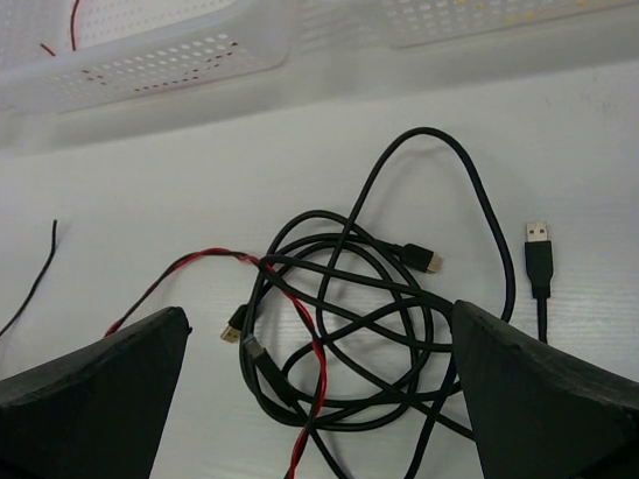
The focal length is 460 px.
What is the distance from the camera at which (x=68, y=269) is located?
0.43 m

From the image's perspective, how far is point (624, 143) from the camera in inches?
11.16

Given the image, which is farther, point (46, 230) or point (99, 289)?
point (46, 230)

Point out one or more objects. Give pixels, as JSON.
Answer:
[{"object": "black cable", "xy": [538, 261]}, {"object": "red cable", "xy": [317, 381]}]

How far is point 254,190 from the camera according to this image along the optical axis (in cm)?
37.4

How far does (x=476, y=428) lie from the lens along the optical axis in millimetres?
122

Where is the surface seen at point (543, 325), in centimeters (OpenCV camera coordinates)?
(13.7, 5.2, 27.3)

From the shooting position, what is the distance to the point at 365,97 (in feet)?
1.17

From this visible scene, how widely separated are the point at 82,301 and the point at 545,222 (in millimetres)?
383

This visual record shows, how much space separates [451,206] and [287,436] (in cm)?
19.6

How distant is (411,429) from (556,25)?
0.955ft

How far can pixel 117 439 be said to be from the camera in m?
0.10

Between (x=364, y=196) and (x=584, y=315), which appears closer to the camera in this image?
(x=584, y=315)

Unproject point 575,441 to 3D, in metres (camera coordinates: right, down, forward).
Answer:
(0.041, 0.032, 0.071)

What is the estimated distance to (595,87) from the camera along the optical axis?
0.30 m

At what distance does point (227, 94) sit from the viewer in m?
0.41

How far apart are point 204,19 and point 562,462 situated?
0.30 m

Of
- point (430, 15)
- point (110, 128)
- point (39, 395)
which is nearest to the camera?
point (39, 395)
